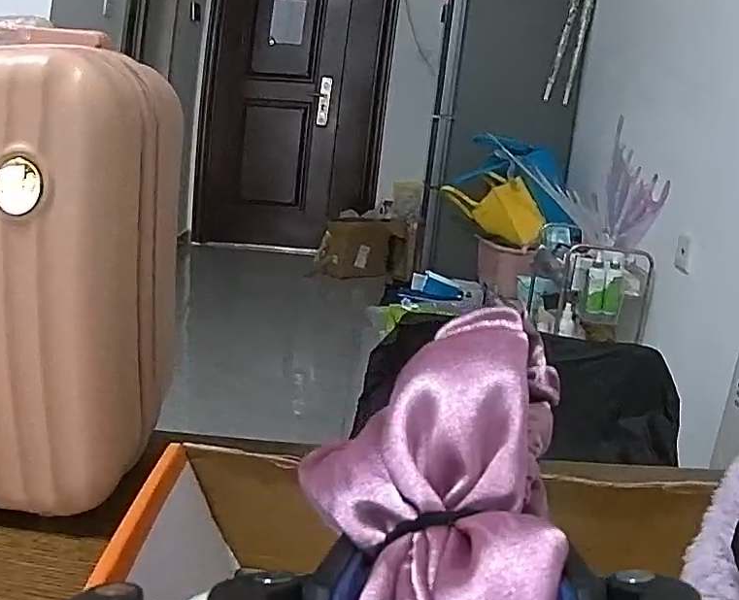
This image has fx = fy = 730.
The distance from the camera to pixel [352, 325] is 3.4 meters.
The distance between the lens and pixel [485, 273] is 2.7 meters.
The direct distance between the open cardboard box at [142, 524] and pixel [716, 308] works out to 1.5 meters.
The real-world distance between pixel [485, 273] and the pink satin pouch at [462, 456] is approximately 2.6 meters.
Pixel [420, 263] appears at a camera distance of 3.0 meters.
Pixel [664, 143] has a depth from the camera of 1.8 meters.
